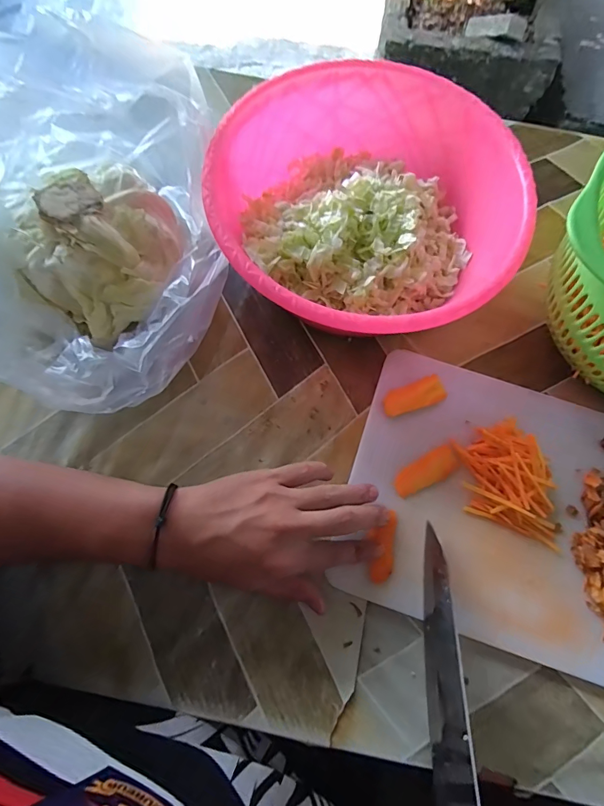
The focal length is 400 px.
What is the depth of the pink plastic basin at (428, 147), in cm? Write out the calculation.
Edge pixels: (202, 198), (537, 198)
True size ≈ 28.2 cm
Apparent size = 537 - 202 = 335 px
Distance = focal length * true size / apparent size = 400 * 28.2 / 335 = 33.7 cm
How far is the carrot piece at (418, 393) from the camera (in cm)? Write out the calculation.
Edge pixels: (382, 407), (444, 386)
True size ≈ 5.4 cm
Apparent size = sqrt((444 - 382)^2 + (407 - 386)^2) = 65 px
Distance = focal length * true size / apparent size = 400 * 5.4 / 65 = 33.2 cm
